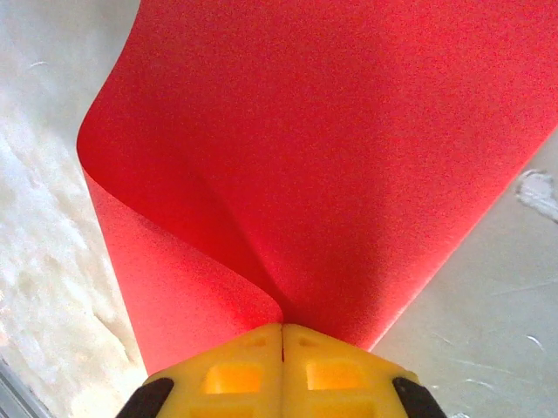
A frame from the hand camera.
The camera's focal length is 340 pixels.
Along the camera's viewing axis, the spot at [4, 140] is 139 mm out.
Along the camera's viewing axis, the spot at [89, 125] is 111 mm out.
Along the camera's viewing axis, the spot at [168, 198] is 99 mm out.
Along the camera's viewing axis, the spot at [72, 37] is 108 mm out.
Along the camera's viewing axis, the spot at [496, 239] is 66 mm out.
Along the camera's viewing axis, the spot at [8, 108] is 133 mm out.
